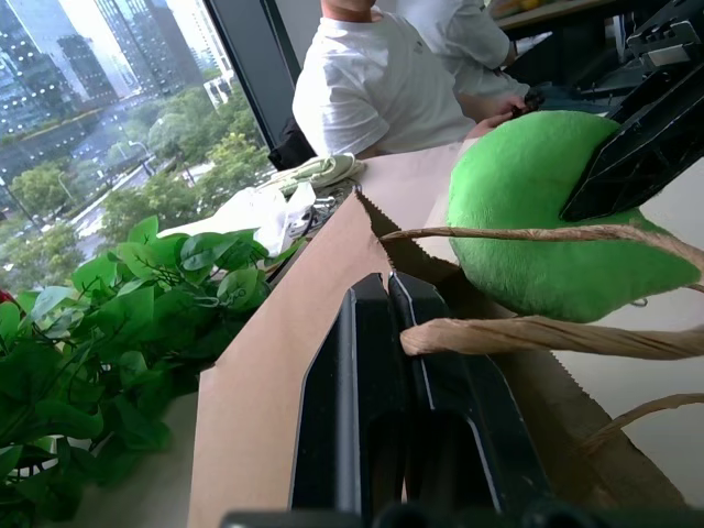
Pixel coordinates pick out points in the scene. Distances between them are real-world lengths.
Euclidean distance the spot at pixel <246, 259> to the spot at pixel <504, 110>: 82.9 cm
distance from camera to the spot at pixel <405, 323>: 7.1 cm
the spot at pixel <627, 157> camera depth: 15.1 cm
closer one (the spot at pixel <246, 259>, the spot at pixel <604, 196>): The spot at pixel <604, 196>
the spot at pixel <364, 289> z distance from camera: 7.9 cm
